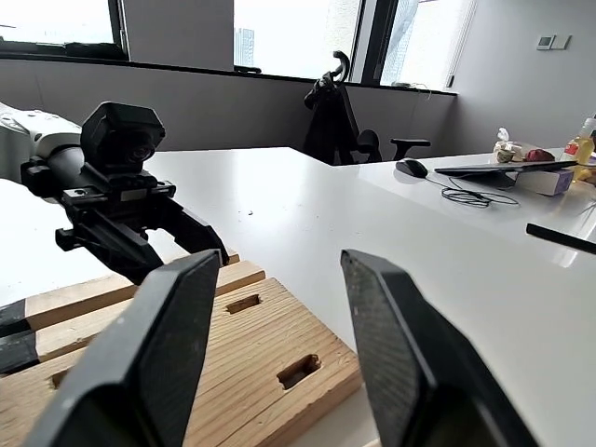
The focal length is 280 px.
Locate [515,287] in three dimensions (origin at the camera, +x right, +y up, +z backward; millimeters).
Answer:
(269, -57, -338)

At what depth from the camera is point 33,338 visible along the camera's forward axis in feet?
0.744

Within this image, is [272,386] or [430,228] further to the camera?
[430,228]

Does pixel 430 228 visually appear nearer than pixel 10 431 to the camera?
No

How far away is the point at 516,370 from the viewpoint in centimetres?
24.1

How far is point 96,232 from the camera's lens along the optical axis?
18.0 cm

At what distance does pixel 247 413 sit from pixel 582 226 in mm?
627

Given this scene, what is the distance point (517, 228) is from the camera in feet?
1.561

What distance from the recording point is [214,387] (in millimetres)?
191

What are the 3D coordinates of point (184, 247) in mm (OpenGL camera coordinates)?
(-86, -6, -231)

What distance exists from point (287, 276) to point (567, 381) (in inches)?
10.64

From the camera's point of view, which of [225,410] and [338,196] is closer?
[225,410]

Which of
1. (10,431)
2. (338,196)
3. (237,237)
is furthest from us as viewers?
(338,196)

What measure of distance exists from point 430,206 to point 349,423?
1.531 ft

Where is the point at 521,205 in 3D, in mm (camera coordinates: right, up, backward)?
(463, 69, -566)

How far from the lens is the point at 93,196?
0.616ft

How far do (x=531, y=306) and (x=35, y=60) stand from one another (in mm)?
1426

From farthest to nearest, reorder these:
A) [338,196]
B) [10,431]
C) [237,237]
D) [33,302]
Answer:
[338,196]
[237,237]
[33,302]
[10,431]

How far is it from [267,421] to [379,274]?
14.5cm

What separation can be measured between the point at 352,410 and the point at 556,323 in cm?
25.3

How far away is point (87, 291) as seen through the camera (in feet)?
0.902

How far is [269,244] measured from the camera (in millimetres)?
401

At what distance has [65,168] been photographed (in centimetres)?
21.3
